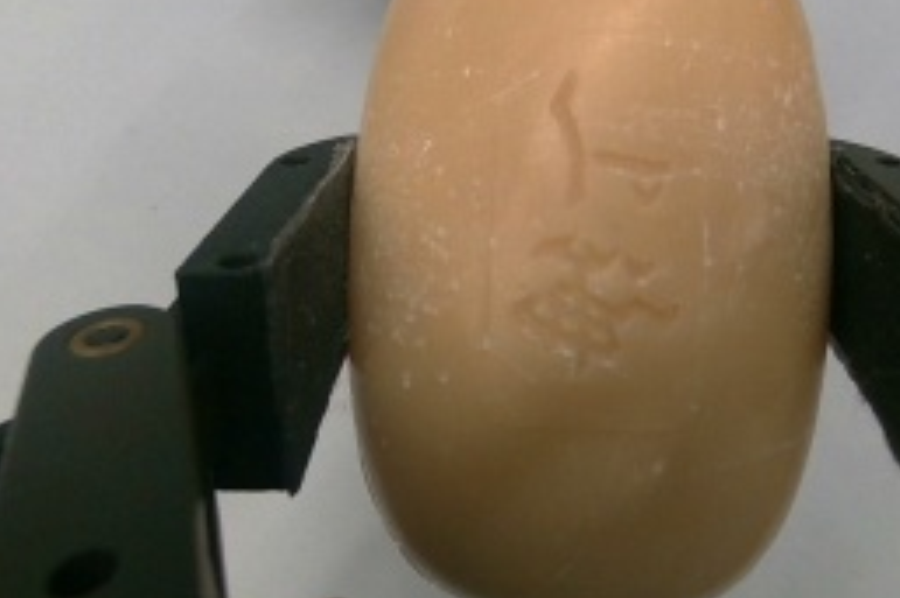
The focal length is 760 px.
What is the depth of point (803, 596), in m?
0.188
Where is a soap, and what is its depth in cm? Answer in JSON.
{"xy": [590, 204], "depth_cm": 7.6}
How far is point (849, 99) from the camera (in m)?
0.206
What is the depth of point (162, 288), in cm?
19.8
